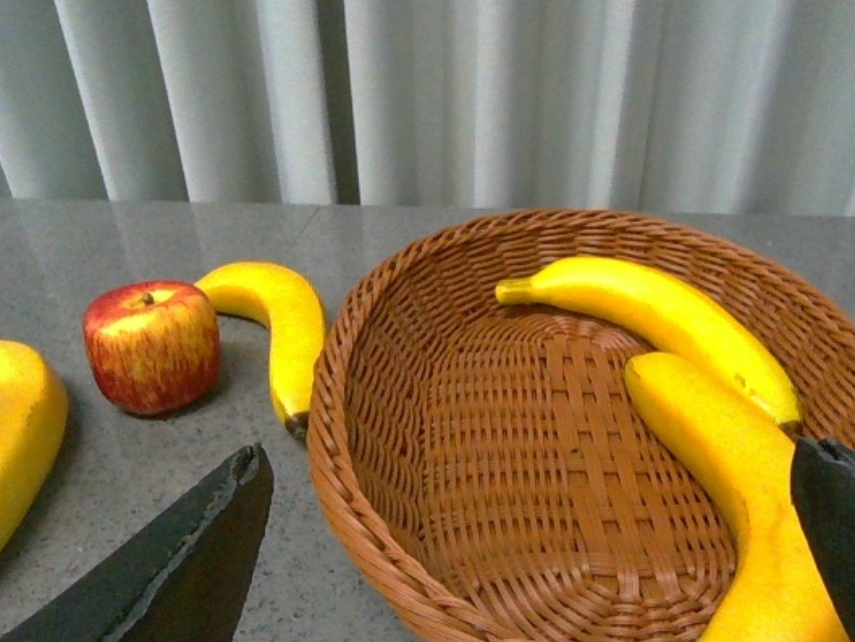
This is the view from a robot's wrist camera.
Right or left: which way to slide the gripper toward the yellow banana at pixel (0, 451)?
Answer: left
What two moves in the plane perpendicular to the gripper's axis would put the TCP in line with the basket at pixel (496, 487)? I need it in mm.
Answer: right: 8 mm; down: 146 mm
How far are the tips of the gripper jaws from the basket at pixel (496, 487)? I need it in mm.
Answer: 202 mm
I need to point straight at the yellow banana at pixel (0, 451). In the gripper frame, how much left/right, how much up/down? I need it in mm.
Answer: left: 211 mm; down: 123 mm
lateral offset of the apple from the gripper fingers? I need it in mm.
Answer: left: 168 mm
